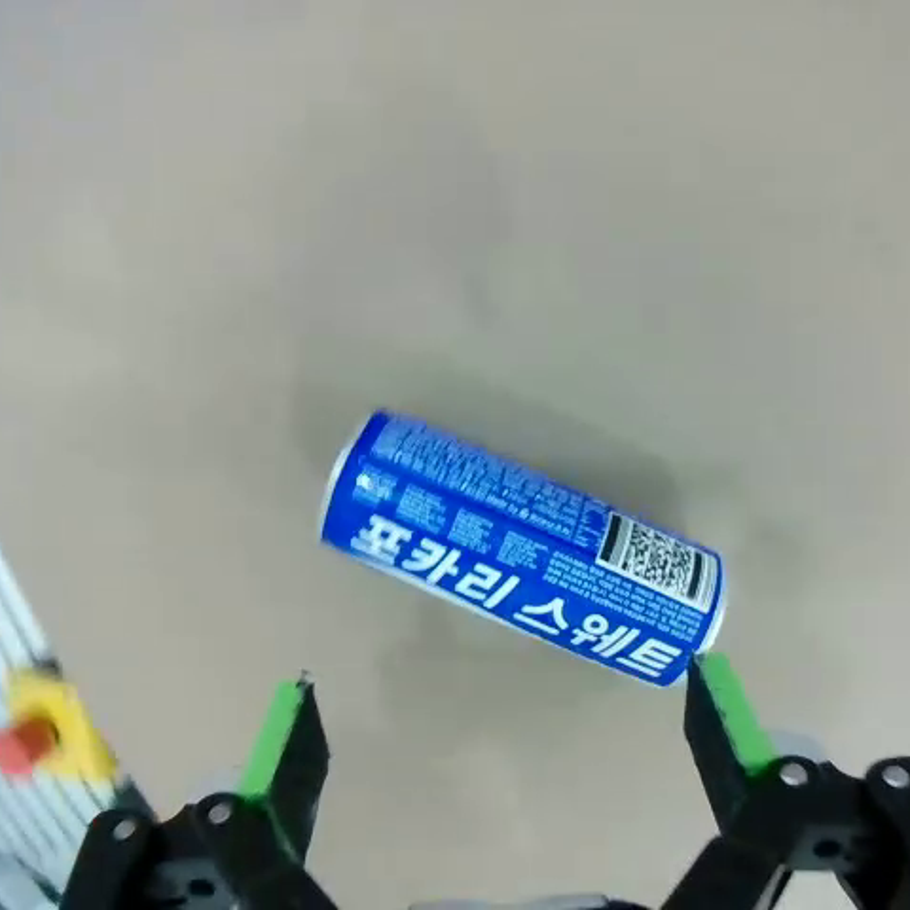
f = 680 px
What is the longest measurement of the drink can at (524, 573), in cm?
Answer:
12.9 centimeters
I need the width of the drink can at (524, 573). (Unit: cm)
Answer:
4.6 centimeters
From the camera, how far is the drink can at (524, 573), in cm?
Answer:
20.0 centimeters
